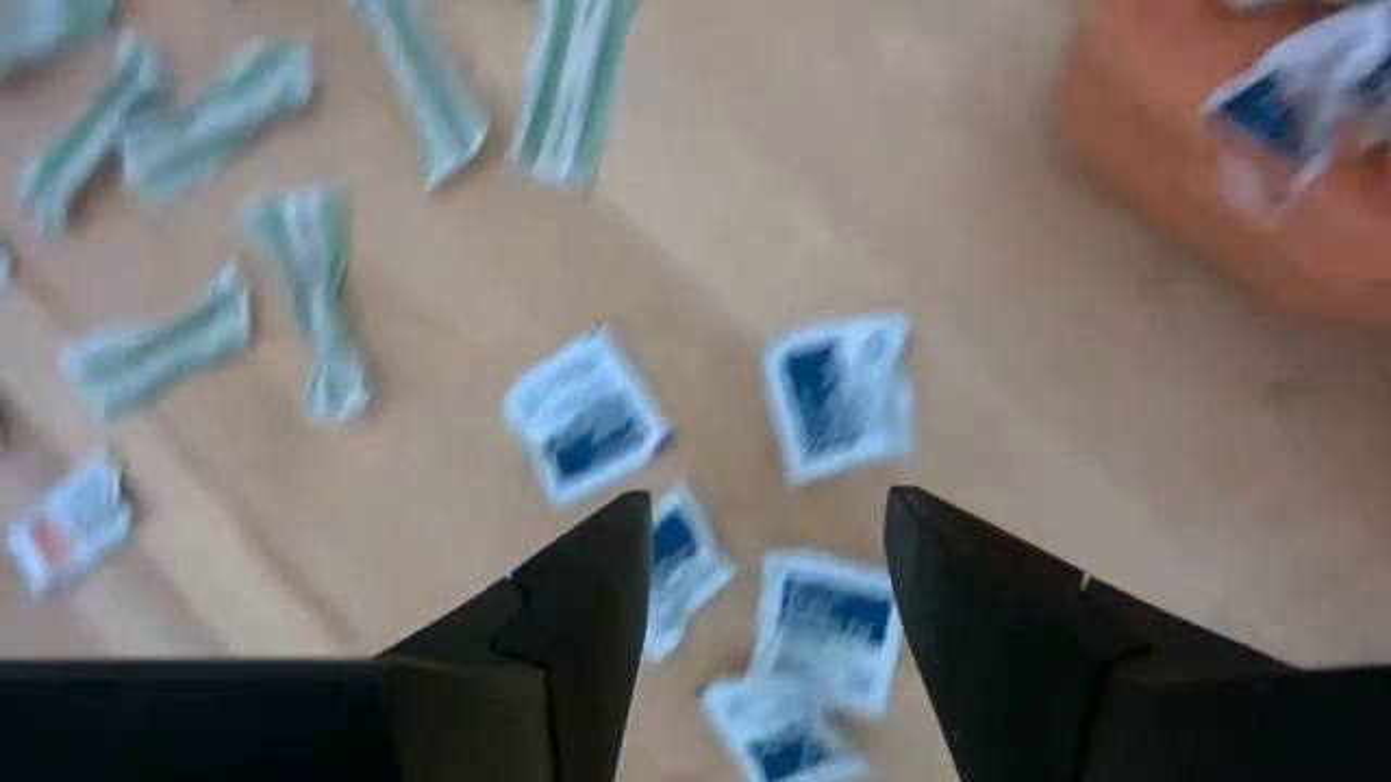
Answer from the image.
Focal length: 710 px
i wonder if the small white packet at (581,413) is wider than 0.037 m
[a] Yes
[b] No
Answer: a
